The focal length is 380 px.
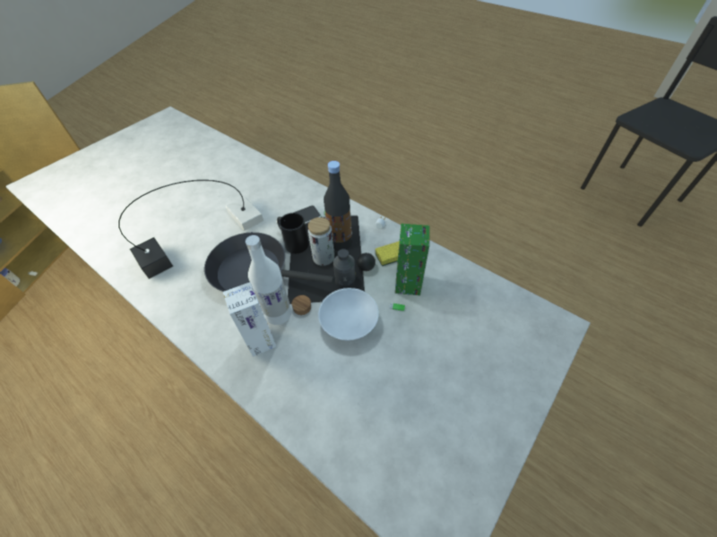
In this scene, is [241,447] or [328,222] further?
[241,447]

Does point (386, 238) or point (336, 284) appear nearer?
point (336, 284)

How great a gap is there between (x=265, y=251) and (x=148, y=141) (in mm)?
875

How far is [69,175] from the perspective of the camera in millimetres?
1481

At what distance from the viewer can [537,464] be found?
4.536 feet

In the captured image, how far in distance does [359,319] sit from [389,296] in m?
0.12

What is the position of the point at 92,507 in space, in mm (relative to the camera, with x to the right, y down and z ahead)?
(-932, 841, 1328)

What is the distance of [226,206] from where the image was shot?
130.1cm

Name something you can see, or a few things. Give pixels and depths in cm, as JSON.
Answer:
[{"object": "box", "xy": [411, 259], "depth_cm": 97.1}, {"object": "bowl", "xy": [348, 314], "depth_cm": 105.4}, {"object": "mug", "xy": [293, 236], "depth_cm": 113.8}, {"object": "ball", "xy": [366, 261], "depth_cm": 110.8}]

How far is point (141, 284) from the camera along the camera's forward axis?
1141 mm

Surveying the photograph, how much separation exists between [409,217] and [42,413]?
193.0 cm

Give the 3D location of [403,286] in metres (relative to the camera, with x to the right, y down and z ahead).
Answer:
(0.128, 0.052, 1.068)

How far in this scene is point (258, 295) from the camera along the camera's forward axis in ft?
3.09

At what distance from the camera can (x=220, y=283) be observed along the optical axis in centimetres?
113.2

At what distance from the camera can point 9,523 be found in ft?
4.28

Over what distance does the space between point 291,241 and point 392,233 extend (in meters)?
0.33

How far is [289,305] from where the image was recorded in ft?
3.39
